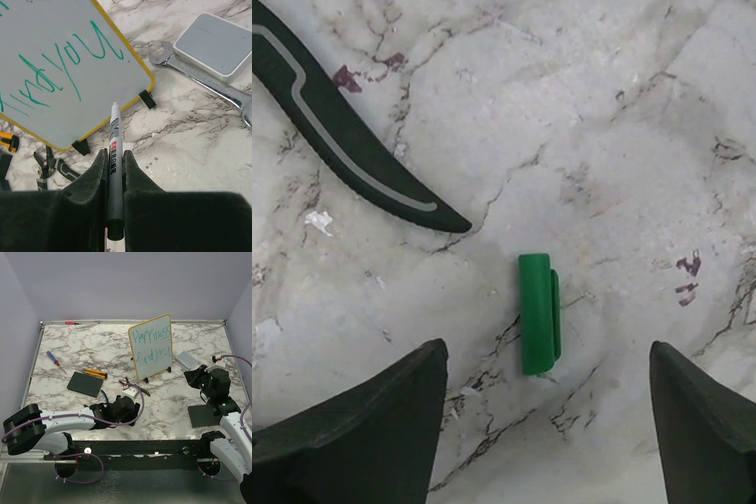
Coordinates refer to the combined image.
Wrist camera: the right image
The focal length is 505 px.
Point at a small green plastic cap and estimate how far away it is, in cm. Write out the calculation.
Pixel: (539, 313)
Opposite edges: (538, 252), (541, 373)
Span in the image = sqrt((541 - 538)^2 + (373 - 252)^2) = 121 px
Physical span: about 4.2 cm
Distance = focal length * physical span / span in the image = 505 * 4.2 / 121 = 17.5 cm
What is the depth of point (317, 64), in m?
0.15
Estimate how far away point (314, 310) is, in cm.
16.6
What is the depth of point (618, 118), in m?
0.18
